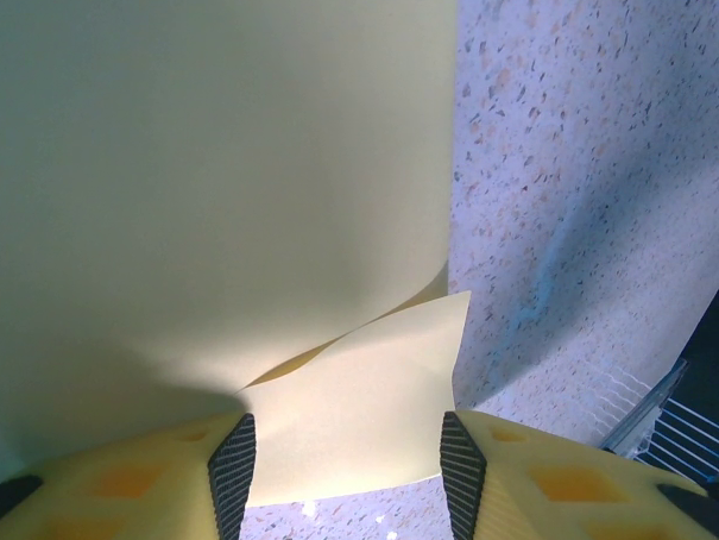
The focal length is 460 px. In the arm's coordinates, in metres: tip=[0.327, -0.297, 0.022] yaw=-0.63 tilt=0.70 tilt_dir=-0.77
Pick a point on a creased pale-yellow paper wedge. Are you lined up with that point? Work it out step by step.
Creased pale-yellow paper wedge: pixel (369, 401)
Going straight down, the gripper lands at: (309, 394)
Gap right in the picture ≈ 0.018 m
Gap up in the picture ≈ -0.016 m
Picture right, in the arm's axes = (cos(yaw), sin(yaw)) = (cos(-0.63), sin(-0.63)) = (0.808, -0.589)
Picture up, in the arm's axes = (-sin(yaw), cos(yaw)) = (0.589, 0.808)
Move = gap right · picture right + gap up · picture up = 0.018 · (0.808, -0.589) + (-0.016) · (0.589, 0.808) = (0.005, -0.024) m
Target = tip + move = (0.327, -0.297) + (0.005, -0.024) = (0.332, -0.321) m
Distance to move = √(0.005² + (-0.024)²) = 0.025 m
Lined up (within 0.02 m)? 0.025 ≥ 0.02, so no
